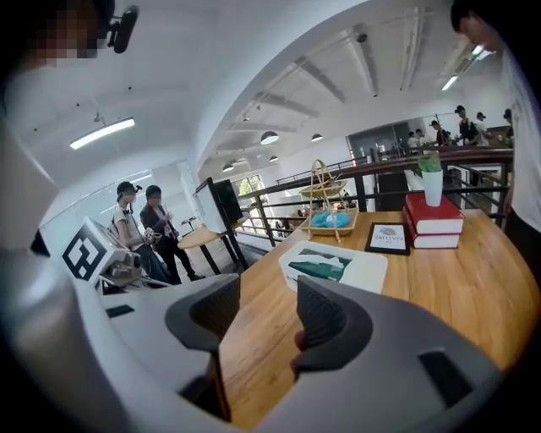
How far apart are the spot at pixel (256, 154) and the spot at pixel (159, 161) in real space, point to point in m? Tell me briefly.

roughly 4.52 m

How far apart are the spot at pixel (375, 125) and the spot at pixel (379, 139) in real space, point to point in m? Tell me briefly.

roughly 0.59 m

How far apart are the spot at pixel (218, 305) and the spot at pixel (358, 266) in real space, point to point in m? Tell me briefly.

roughly 0.28 m

Along the viewing direction, how far away is the spot at pixel (379, 139) in m? Tell me briefly.

3.63 m, roughly.

